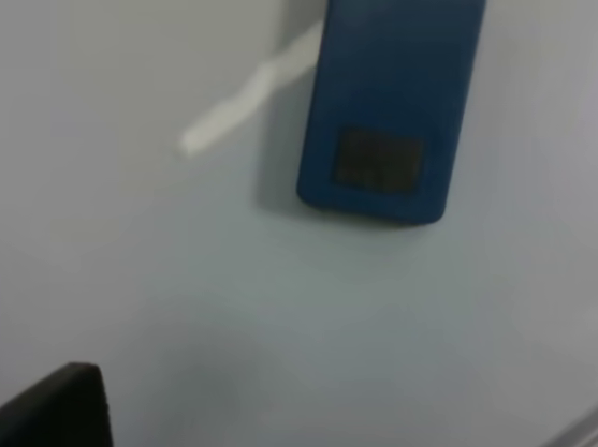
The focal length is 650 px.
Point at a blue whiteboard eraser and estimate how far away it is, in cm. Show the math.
Location: (392, 107)
Edges: (312, 87), (462, 115)
Size in pixels = sqrt((462 - 312)^2 + (115 - 87)^2) = 153 px
True size ≈ 5.2 cm
Depth = focal length * true size / size in pixels = 650 * 5.2 / 153 = 22.1 cm
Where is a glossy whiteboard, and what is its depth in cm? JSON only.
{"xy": [197, 299], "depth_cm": 24.6}
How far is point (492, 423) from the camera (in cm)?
25.9
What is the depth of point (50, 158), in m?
0.237
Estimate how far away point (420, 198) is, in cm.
22.8
